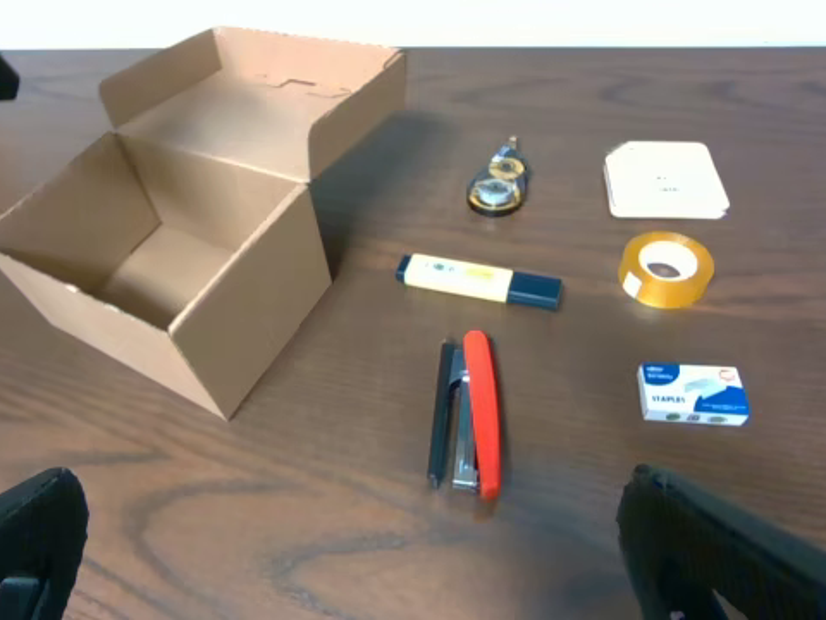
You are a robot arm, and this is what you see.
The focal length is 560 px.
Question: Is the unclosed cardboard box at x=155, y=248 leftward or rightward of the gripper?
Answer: left

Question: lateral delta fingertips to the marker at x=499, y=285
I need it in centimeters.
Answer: right: 10.6 centimeters

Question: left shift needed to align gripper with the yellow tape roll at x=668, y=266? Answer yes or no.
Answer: no

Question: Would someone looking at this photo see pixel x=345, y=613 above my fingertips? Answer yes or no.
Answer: no

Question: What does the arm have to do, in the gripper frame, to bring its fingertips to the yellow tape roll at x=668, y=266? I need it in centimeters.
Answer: right: 21.7 centimeters / down: 5.9 centimeters / forward: 28.3 centimeters

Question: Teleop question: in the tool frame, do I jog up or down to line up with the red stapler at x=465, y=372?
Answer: down

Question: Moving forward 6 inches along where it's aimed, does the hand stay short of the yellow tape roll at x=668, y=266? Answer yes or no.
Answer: yes

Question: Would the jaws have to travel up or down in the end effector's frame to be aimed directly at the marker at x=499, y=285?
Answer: down

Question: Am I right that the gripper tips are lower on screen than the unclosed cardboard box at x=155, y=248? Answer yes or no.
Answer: yes

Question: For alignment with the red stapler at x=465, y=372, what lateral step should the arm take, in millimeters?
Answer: right: 74 millimeters

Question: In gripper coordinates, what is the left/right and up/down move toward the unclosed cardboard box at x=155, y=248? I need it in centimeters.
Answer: left: 17.0 centimeters / down: 8.7 centimeters

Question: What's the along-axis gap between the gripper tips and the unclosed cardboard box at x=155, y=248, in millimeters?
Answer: 399 millimeters

